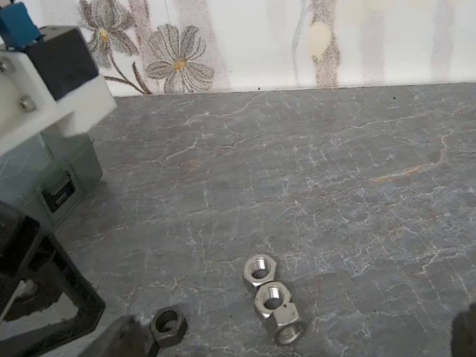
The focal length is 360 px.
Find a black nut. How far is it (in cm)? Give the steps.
Position in the image: (169, 324)
Opposite edges: (158, 310), (179, 342)
Apparent size = √((179 − 158)² + (342 − 310)²) = 38 px
Real size ≈ 2.6 cm
Distance from the camera = focal length × real size ÷ apparent size = 360 × 2.6 ÷ 38 = 24.6 cm
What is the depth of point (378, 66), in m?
0.516
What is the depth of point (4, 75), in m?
0.156
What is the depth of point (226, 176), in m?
0.382
